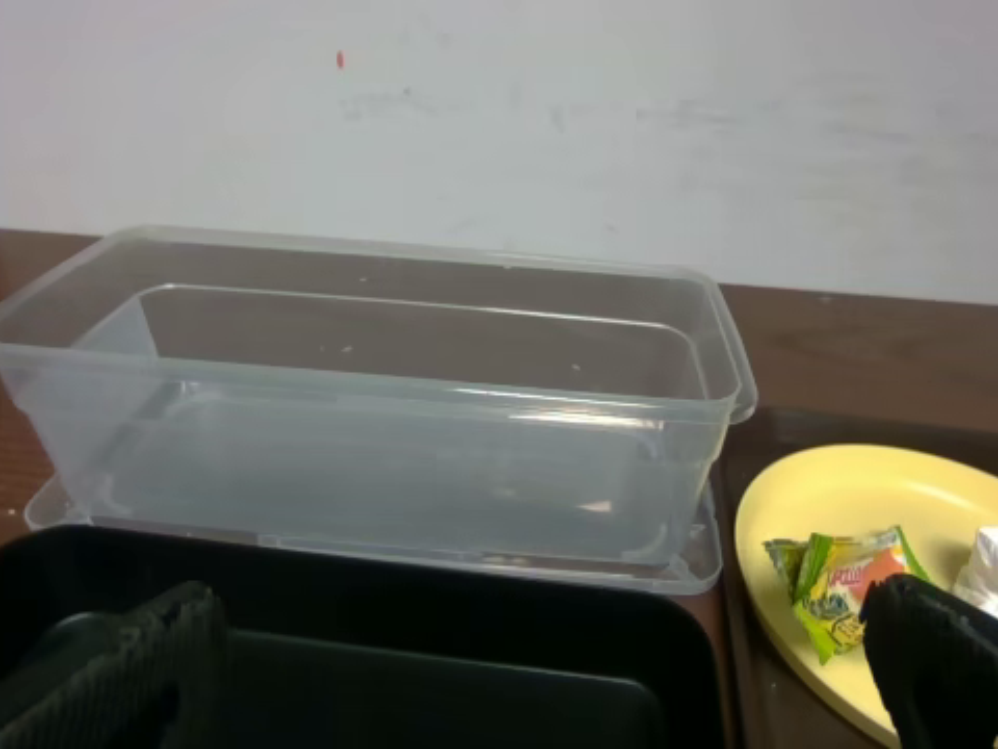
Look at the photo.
1. How far in front of the tool tip does the pale yellow plate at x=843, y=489 sit along the gripper's axis, ignoring sideways offset?
0.225 metres
2. Along the line the hand is pointing, how far ahead of the fingertips does the snack wrapper at x=849, y=562 lie?
0.146 metres
3. The pale yellow plate - right of the hand or not? (Y/N)
Y
4. How far should the hand move laterally to line up with the snack wrapper at x=849, y=562?
0.128 metres to the right
